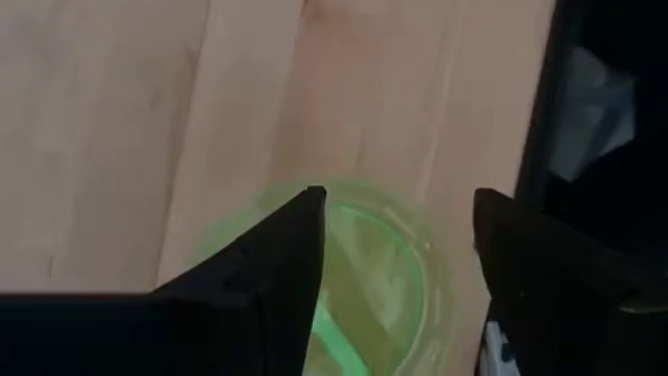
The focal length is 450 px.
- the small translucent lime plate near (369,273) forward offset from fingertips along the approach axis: 121 mm
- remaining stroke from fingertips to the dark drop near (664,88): 180 mm
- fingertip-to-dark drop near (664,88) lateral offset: right by 181 mm
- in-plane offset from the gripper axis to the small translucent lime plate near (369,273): left by 8 mm / down by 111 mm
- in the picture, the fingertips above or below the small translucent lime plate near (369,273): above
